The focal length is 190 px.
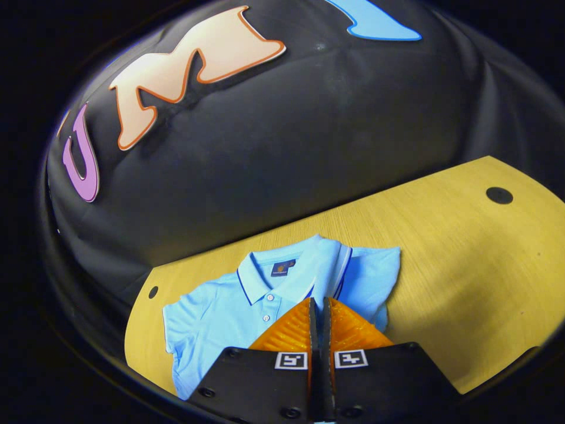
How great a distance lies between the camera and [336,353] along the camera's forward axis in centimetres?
5.8

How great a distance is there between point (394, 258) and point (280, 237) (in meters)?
0.223

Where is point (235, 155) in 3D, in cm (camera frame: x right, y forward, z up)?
(-8.2, 29.5, 10.6)

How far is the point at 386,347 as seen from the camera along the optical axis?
0.053 m

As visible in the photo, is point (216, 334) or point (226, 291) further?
point (226, 291)

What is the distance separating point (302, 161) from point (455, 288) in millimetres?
299

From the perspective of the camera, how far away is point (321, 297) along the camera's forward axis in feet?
0.467

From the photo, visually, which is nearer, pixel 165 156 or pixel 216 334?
pixel 216 334

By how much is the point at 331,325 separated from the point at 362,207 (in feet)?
0.874

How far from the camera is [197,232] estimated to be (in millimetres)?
396

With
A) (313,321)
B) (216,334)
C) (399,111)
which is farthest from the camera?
(399,111)

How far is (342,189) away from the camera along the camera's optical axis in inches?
12.97

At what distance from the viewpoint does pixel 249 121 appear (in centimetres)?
26.2

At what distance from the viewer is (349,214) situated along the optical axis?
318mm

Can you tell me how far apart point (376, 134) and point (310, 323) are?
31.5 centimetres

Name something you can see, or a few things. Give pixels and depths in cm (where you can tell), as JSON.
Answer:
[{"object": "table", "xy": [460, 265], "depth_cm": 13.0}, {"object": "shirt", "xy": [225, 312], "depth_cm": 24.4}, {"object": "sleeve cuff", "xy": [344, 271]}]

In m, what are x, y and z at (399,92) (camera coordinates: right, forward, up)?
(0.182, 0.210, 0.239)

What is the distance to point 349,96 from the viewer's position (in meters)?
0.230
